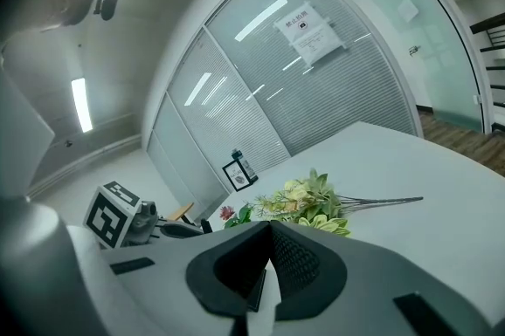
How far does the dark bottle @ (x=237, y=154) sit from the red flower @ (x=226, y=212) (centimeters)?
Around 47.9cm
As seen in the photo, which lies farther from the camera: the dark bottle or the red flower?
The dark bottle
